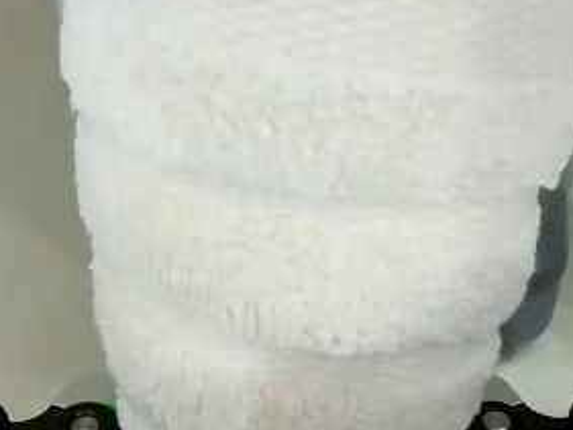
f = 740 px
Q1. Tell me the distance from the viewpoint to point 506,278. (in centimeters) Digits only.
A1. 8.7

Q2. So is point 543,398 further from the camera than 20 centimeters, would you say? Yes or no?
A2. Yes.

Q3. i need the depth for point 296,386
(in centimeters) Digits only.
A3. 8.5

Q4. i need the depth for point 388,1
(in centimeters) Digits only.
A4. 7.0

Q5. How far apart, point to point, are point 388,1 and point 168,39 (centimeters)? Digits only.
A5. 2.3

